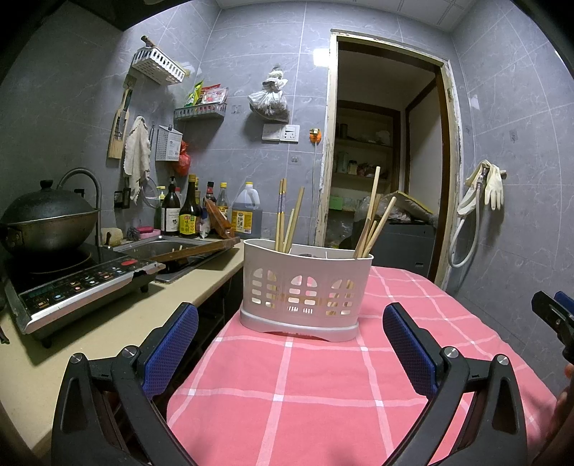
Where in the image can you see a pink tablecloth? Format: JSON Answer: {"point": [323, 394]}
